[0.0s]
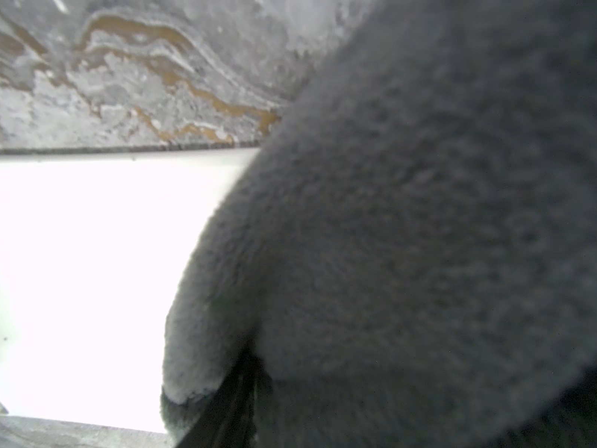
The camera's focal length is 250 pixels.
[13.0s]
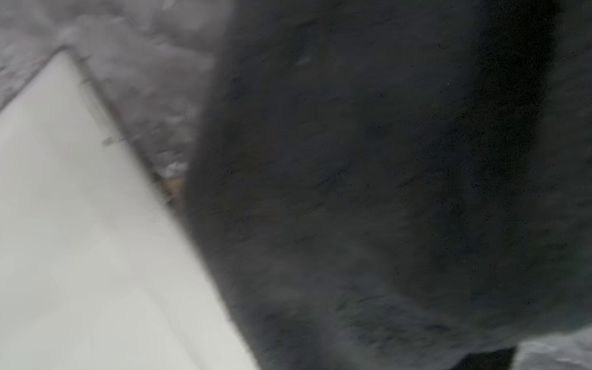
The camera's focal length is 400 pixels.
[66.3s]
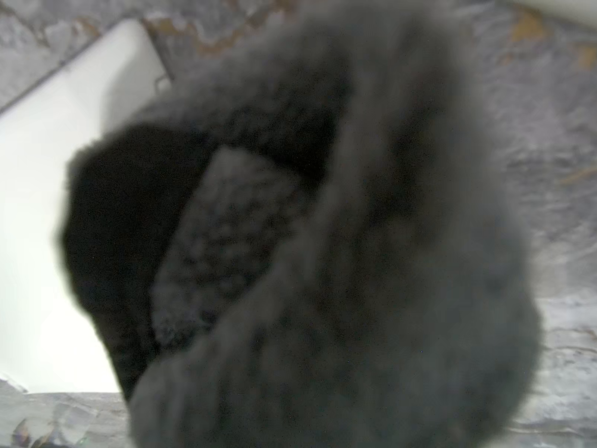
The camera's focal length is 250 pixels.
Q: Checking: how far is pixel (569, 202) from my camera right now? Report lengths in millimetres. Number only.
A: 68
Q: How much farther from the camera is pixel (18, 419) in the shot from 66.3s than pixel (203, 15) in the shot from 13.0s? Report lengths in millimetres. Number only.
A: 122
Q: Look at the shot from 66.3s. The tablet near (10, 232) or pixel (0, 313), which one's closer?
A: tablet near (10, 232)
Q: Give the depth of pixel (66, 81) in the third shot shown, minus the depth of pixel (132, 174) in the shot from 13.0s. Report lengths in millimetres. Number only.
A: -81
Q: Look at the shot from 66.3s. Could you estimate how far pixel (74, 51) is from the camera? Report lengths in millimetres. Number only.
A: 62
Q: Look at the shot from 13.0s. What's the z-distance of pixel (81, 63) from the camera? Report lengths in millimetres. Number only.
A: 135
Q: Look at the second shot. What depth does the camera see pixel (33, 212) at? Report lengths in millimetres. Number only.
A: 152
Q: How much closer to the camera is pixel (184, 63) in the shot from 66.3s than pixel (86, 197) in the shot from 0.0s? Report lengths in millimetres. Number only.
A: 29
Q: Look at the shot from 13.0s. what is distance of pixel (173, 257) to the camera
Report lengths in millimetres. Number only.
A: 155
